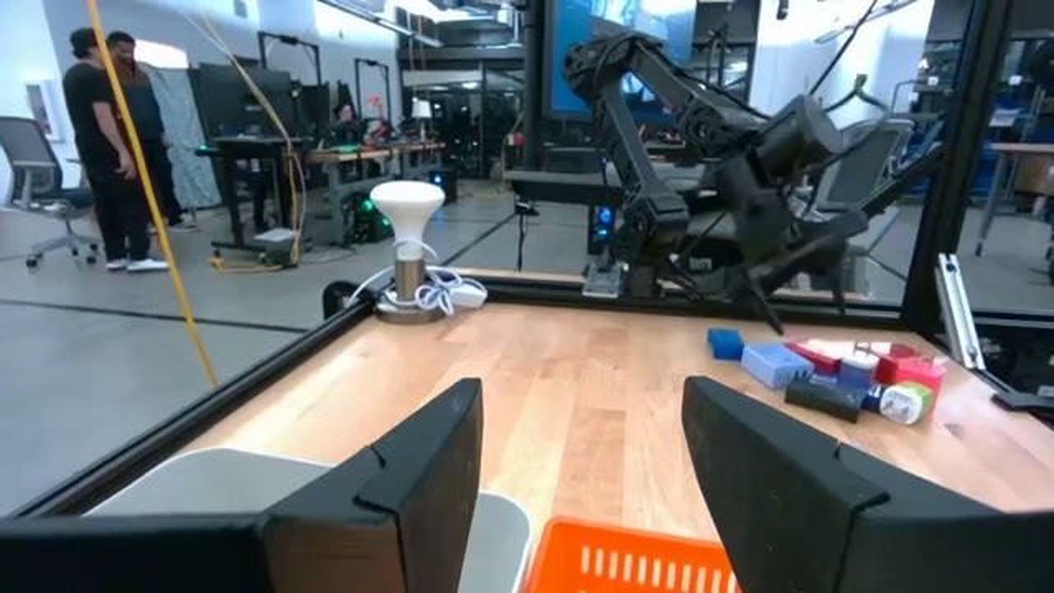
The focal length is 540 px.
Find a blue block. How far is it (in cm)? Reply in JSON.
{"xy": [774, 363], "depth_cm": 53.9}
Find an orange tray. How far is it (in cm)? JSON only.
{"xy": [595, 557], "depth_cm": 25.6}
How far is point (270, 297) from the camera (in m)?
3.427
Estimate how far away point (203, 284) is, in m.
3.683
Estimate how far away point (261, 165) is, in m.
4.345
